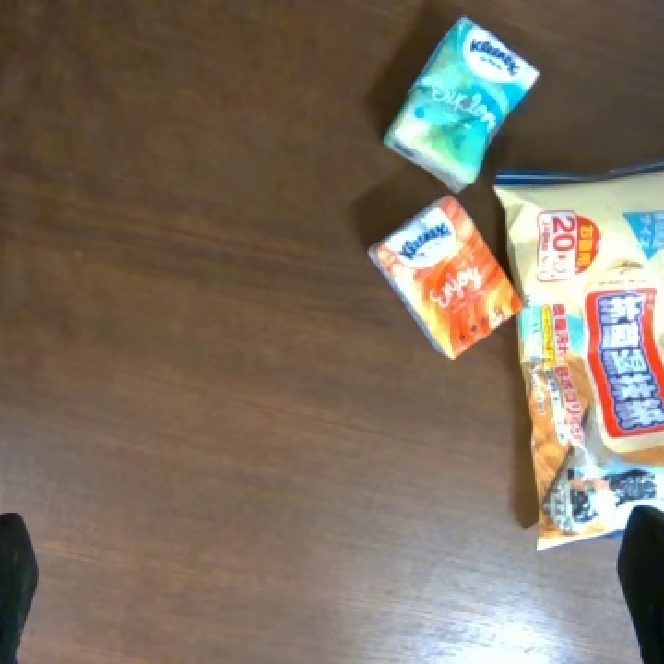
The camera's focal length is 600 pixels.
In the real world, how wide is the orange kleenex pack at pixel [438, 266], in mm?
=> 53 millimetres
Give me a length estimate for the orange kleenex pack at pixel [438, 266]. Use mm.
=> 74 millimetres
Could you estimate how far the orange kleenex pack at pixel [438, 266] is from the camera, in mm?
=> 320 millimetres
